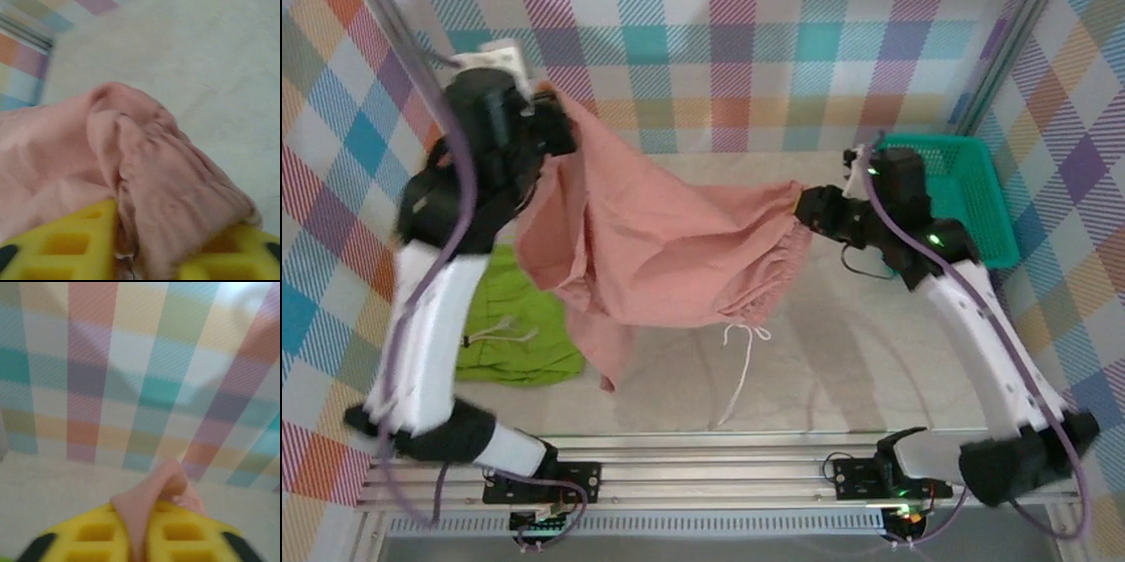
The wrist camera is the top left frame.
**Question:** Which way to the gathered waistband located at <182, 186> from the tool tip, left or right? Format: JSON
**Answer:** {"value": "right"}

